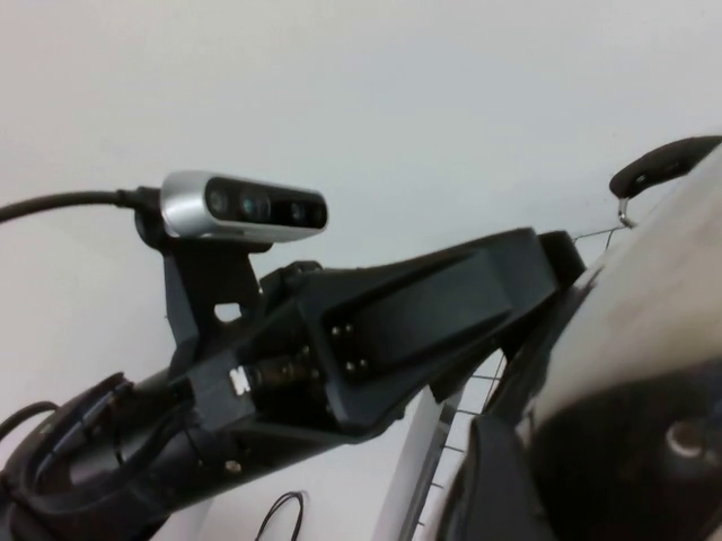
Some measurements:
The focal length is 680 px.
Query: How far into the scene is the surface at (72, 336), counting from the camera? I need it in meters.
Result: 0.990
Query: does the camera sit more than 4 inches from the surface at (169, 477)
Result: yes
